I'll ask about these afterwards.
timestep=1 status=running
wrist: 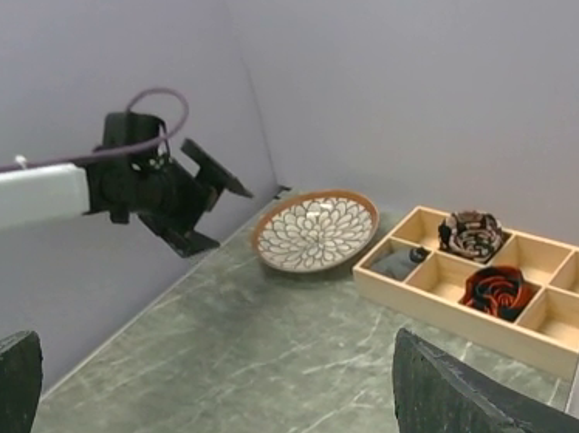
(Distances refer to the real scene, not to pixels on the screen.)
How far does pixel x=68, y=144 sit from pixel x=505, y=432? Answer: 85.6 cm
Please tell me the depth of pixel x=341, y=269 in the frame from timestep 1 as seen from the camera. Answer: 93.4 cm
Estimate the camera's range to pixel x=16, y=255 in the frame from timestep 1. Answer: 82.9 cm
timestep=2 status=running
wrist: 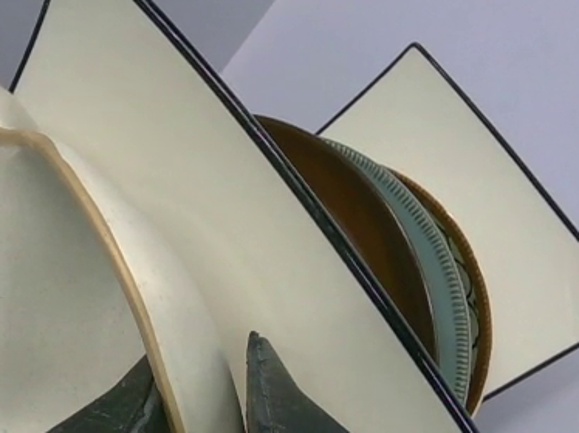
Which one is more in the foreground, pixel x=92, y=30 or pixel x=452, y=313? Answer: pixel x=92, y=30
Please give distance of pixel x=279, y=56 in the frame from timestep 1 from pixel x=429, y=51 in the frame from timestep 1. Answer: 27.7 cm
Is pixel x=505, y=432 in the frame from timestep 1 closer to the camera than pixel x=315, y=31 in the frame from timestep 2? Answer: yes
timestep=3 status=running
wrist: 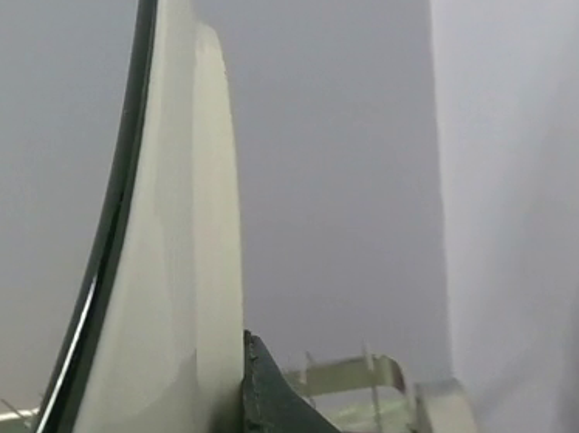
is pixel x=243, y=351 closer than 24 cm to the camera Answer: yes
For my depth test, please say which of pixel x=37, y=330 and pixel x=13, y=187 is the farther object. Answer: pixel x=37, y=330
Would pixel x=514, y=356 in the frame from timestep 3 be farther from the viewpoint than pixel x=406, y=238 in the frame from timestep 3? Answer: no
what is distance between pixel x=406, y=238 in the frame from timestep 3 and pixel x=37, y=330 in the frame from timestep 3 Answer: 42.1 cm
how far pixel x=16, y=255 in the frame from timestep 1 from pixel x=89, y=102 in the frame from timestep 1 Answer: 24.3 cm
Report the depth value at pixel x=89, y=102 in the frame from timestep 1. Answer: 86.9 cm
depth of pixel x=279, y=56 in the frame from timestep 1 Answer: 100.9 cm
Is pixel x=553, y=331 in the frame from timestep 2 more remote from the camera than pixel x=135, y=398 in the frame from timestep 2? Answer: yes
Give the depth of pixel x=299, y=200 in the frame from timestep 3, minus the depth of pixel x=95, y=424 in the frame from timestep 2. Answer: 52.0 cm
